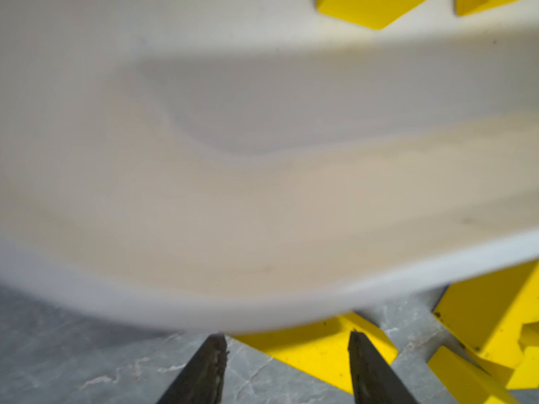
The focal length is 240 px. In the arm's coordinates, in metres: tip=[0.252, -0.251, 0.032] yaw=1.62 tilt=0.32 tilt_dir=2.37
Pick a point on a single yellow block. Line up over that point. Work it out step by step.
Single yellow block: pixel (310, 353)
Going straight down, the gripper lands at: (275, 326)
Gap right in the picture ≈ 0.015 m
Gap up in the picture ≈ -0.014 m
Picture right, in the arm's axes = (cos(yaw), sin(yaw)) = (cos(1.62), sin(1.62)) = (-0.049, 0.999)
Picture up, in the arm's axes = (-sin(yaw), cos(yaw)) = (-0.999, -0.049)
Move = gap right × picture right + gap up × picture up = 0.015 × (-0.049, 0.999) + (-0.014) × (-0.999, -0.049) = (0.013, 0.016) m
Goal = tip + move = (0.252, -0.251) + (0.013, 0.016) = (0.265, -0.235) m
Distance to move = √(0.013² + 0.016²) = 0.021 m
Lined up before the move (within 0.02 m)? 0.021 ≥ 0.02, so no
